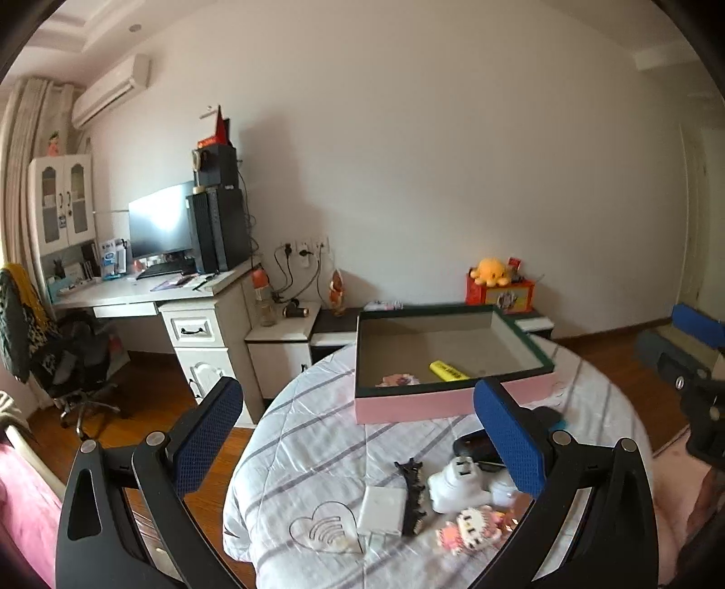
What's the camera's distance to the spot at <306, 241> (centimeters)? 139.8
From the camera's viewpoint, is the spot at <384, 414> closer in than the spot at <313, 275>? Yep.
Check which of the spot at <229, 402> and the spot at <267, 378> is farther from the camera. spot at <267, 378>
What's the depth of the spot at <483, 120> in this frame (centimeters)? 114.6
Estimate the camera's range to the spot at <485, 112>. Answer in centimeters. 113.0
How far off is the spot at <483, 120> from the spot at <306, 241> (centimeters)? 116.4
